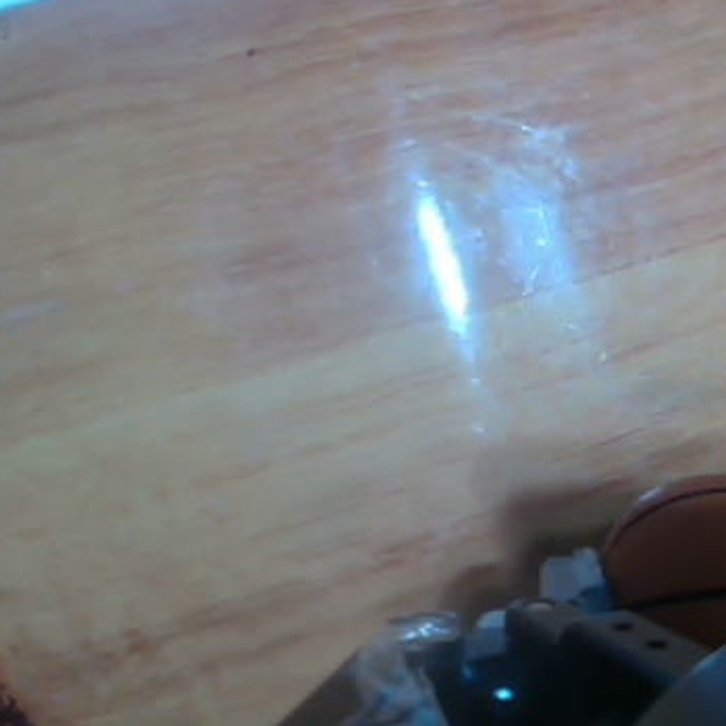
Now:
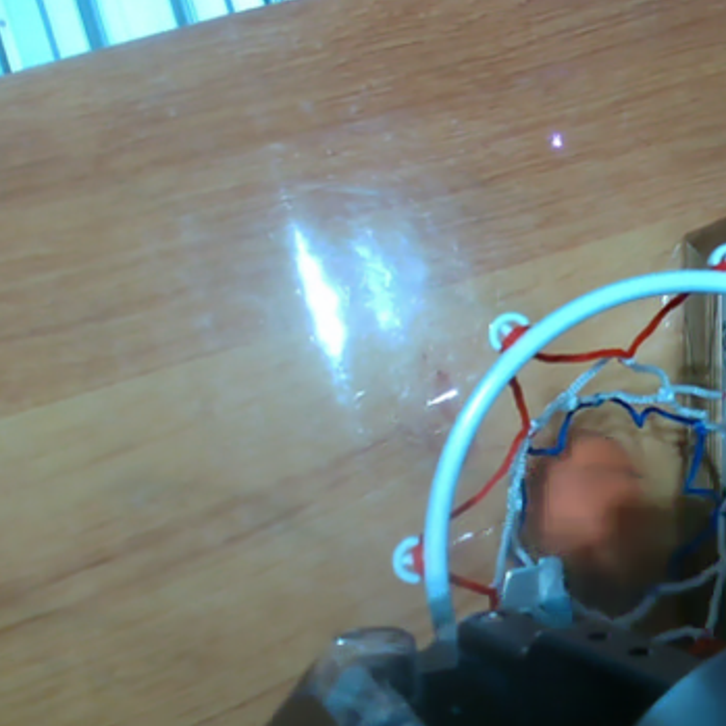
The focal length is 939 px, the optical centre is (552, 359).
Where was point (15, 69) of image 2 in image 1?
out of view
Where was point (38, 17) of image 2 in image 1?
out of view
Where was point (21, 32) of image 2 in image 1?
out of view
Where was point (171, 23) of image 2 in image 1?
out of view
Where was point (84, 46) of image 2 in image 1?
out of view
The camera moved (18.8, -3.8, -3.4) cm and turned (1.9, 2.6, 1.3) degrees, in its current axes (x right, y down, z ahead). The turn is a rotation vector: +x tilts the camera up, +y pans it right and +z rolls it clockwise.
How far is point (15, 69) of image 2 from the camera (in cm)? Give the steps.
Same point in image 1: out of view, so can't triangulate
Depth by eye ≈ 47.6 cm
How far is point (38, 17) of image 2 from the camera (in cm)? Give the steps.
Same point in image 1: out of view, so can't triangulate
Depth by eye ≈ 47.8 cm
